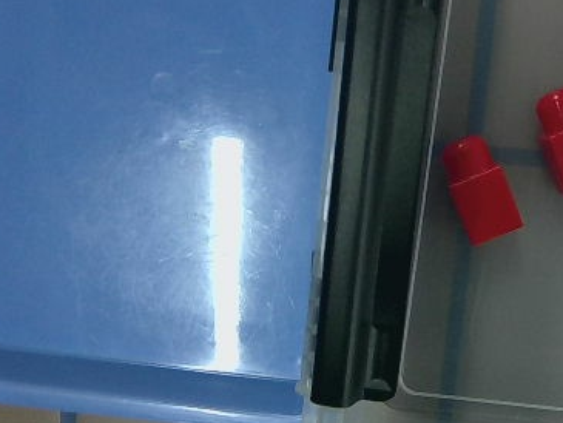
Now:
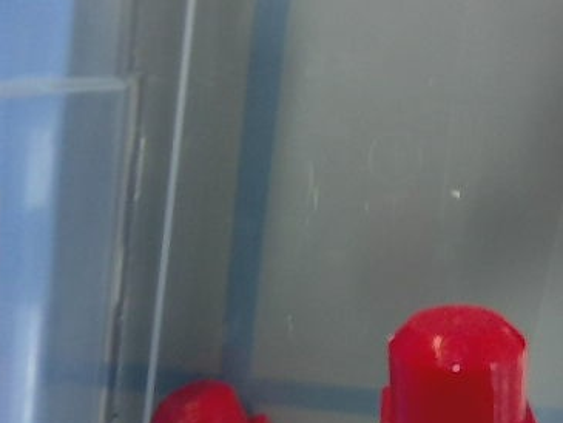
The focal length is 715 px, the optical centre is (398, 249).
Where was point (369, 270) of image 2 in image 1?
[546, 81]
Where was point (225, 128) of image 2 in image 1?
[471, 3]
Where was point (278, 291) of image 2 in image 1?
[496, 94]
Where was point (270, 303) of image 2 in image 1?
[492, 101]
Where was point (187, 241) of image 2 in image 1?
[448, 67]
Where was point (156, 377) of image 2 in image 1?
[429, 146]
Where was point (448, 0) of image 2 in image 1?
out of view
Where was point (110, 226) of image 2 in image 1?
hidden
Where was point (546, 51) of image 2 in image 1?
out of view
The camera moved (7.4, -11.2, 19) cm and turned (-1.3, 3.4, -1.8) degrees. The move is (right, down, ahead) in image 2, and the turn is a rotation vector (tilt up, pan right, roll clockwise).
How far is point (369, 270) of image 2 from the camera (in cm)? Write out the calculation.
Match in image 1: (546, 81)
Lens distortion: small
Corrected for the turn = (546, 81) rotated by (1.3, -3.4, 1.8) degrees = (508, 70)
Shift in y = 70 - 270 = -200 px
Pixels from centre = 70 - 249 = -179 px
Depth = (focal length × move down - pixels from centre × move ahead) / shift = (715 × (-11.2) - (-179) × 19) / (-200) = (-8008 - (-3401)) / (-200) = -4607 / (-200) = 23.0 cm
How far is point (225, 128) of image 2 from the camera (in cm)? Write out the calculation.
Match in image 1: (471, 3)
Lens distortion: small
Corrected for the turn = (471, 3) rotated by (1.3, -3.4, 1.8) degrees = (437, -12)
Shift in x = 437 - 225 = 212 px
Pixels from centre = 437 - 398 = 39 px
Depth = (focal length × move right - pixels from centre × move ahead) / shift = (715 × 7.4 - 39 × 19) / 212 = (5291 - 741) / 212 = 4550 / 212 = 21.5 cm
